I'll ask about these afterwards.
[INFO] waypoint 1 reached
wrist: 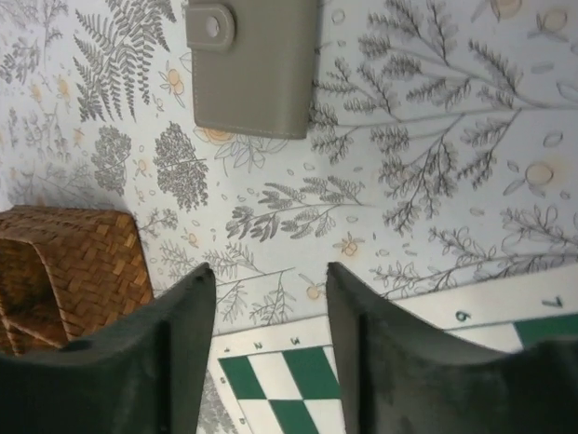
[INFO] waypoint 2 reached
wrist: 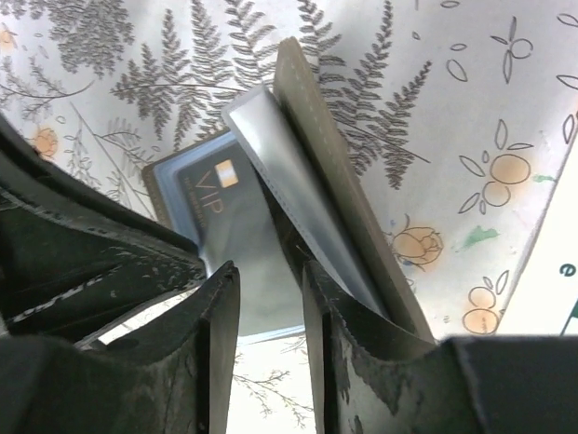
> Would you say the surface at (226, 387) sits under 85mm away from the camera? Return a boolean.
false
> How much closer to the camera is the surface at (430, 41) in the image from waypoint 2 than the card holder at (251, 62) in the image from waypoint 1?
46mm
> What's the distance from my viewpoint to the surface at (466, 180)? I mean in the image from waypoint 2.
about 156mm
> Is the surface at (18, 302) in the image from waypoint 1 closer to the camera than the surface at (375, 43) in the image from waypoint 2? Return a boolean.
false
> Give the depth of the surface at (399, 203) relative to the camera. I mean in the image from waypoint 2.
about 167mm
